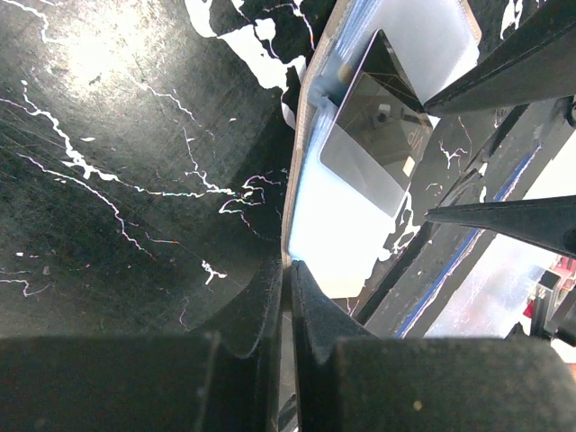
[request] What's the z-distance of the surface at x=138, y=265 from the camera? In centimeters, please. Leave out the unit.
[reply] 13
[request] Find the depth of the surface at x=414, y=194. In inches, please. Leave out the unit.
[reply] 10
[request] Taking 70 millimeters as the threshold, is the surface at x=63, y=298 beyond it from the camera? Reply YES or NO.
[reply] YES
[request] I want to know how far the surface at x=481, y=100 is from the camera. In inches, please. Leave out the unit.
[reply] 7
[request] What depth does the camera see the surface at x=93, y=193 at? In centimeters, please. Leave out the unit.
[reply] 11
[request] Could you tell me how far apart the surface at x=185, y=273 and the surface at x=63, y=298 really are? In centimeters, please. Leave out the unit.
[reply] 4
